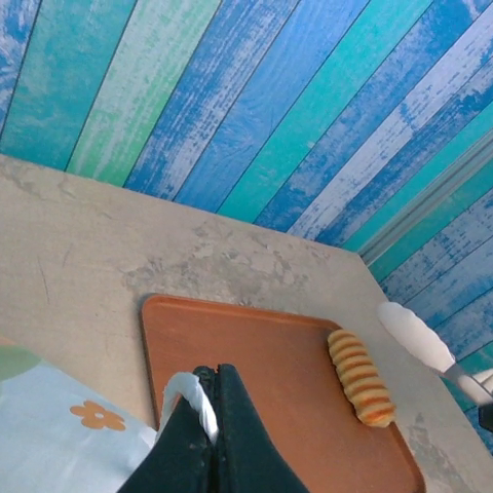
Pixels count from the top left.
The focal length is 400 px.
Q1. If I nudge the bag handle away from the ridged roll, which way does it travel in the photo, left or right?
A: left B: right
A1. A

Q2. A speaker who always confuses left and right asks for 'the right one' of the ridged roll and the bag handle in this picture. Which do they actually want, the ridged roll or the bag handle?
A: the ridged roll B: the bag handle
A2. B

